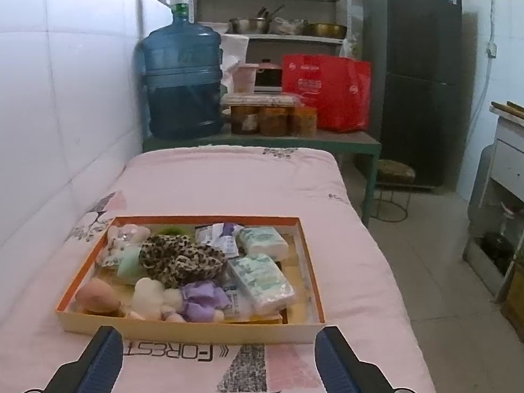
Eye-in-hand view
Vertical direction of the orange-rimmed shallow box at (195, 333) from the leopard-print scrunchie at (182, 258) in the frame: down
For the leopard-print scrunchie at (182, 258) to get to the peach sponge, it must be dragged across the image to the left.
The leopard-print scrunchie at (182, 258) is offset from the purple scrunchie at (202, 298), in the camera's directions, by 2.3 centimeters to the left, 4.2 centimeters up and 2.0 centimeters forward.
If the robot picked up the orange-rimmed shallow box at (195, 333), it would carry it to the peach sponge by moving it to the left in the frame.
